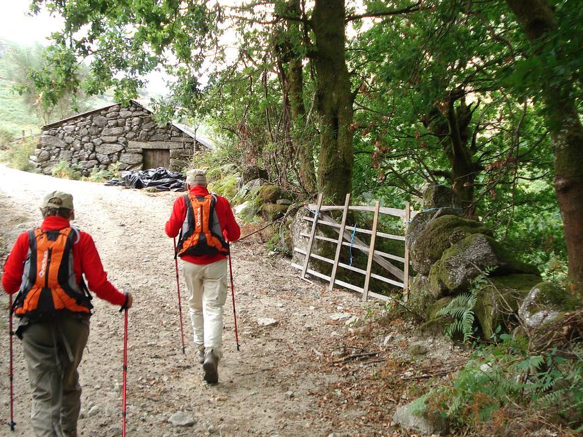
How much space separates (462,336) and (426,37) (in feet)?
11.7

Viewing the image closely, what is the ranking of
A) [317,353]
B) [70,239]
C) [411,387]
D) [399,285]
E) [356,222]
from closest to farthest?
[70,239] < [411,387] < [317,353] < [399,285] < [356,222]

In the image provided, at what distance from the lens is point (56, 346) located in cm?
307

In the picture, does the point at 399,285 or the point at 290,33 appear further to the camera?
the point at 290,33

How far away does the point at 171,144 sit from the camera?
2057 centimetres

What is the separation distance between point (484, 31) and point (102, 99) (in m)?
55.6

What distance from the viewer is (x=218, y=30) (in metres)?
8.96

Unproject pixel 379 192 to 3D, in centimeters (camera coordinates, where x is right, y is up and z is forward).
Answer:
(244, 73, 1237)

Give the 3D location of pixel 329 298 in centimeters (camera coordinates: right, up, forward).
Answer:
(67, -142, 792)

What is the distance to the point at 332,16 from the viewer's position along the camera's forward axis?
8815 mm

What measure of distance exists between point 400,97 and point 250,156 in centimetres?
719

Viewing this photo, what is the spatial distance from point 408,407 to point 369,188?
344 inches

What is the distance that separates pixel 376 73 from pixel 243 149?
17.6 feet

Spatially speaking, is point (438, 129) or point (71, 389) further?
point (438, 129)

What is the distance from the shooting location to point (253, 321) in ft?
21.6

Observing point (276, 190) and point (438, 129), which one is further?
point (276, 190)

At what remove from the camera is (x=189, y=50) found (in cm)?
906

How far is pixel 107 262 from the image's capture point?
873 cm

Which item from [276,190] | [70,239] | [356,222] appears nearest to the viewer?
[70,239]

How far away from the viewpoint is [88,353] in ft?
17.4

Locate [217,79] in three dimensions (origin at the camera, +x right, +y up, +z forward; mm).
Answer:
(-1719, 3261, 10497)

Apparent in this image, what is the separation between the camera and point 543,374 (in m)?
3.02

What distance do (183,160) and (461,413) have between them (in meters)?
18.6
